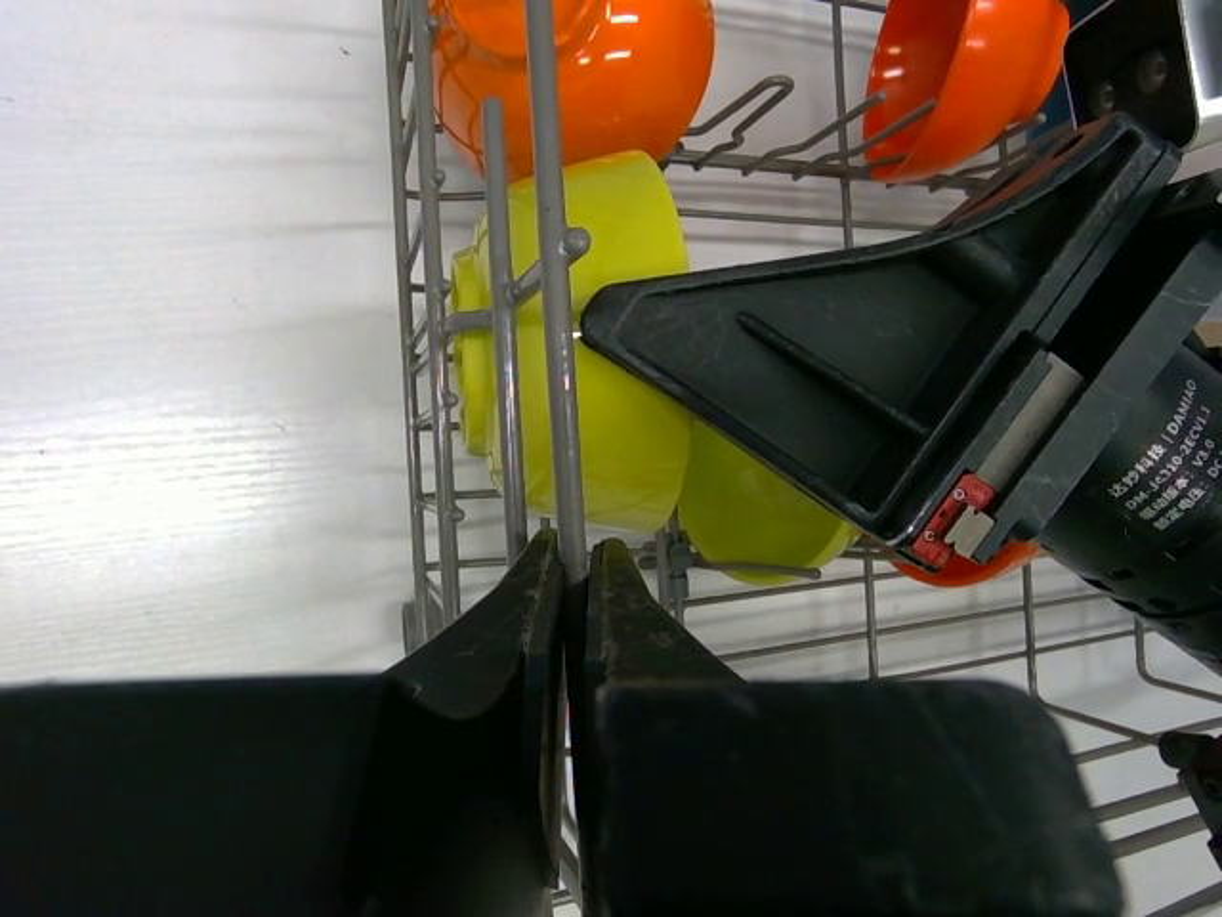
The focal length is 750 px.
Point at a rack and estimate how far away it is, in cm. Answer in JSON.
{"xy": [990, 631], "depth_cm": 43.3}
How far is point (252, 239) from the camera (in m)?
0.32
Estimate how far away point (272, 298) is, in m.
0.32
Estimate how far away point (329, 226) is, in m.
0.33
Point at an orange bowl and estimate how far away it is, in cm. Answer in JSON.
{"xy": [982, 58], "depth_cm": 28.1}
